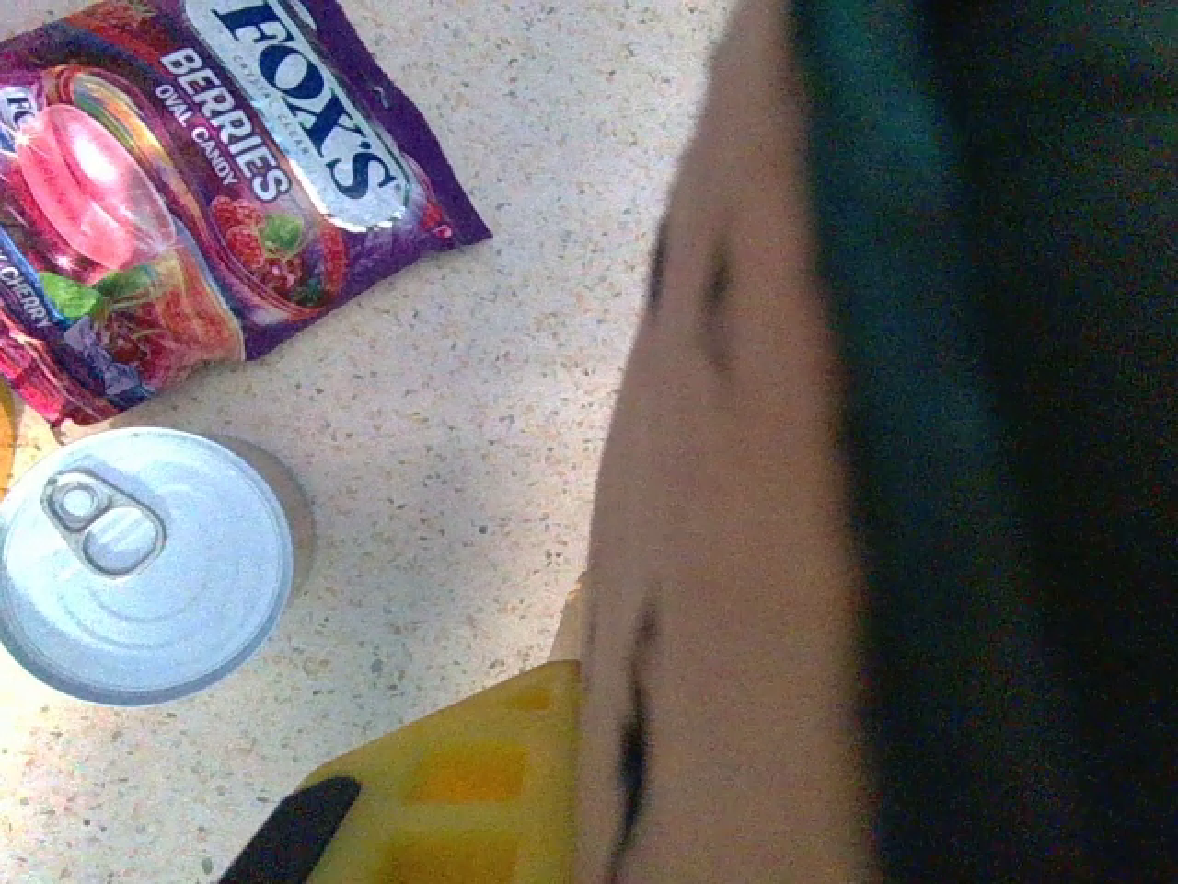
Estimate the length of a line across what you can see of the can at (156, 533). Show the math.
Physical size ≈ 7.4 cm
Endpoints: (156, 428), (156, 702)
Size in pixels = 702 - 428 = 274 px
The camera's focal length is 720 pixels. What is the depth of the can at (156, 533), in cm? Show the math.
Distance = focal length · physical size / size in pixels = 720 · 7.4 / 274 = 19.4 cm
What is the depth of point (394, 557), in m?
0.27
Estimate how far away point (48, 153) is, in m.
0.21
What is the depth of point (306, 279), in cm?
24.0
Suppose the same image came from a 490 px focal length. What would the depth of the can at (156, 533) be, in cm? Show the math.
Distance = focal length · physical size / size in pixels = 490 · 7.4 / 274 = 13.2 cm
